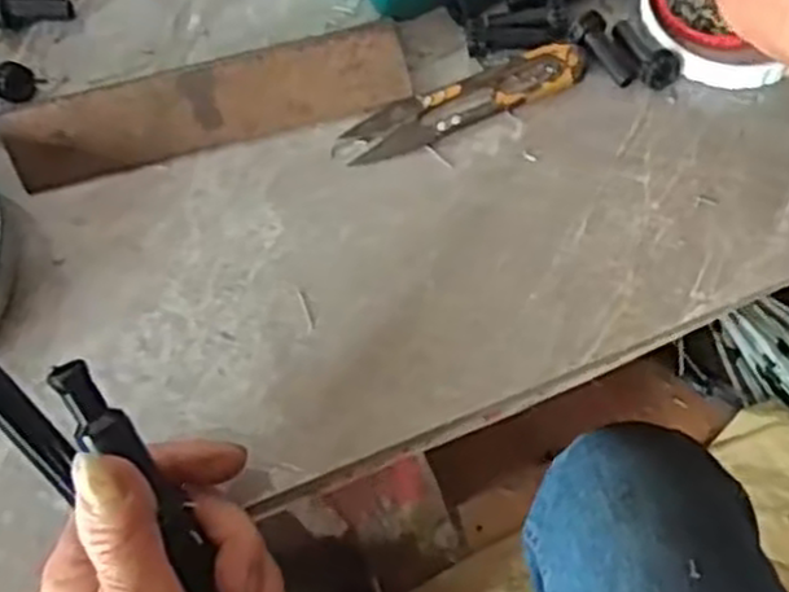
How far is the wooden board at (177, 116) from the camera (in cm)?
42.6
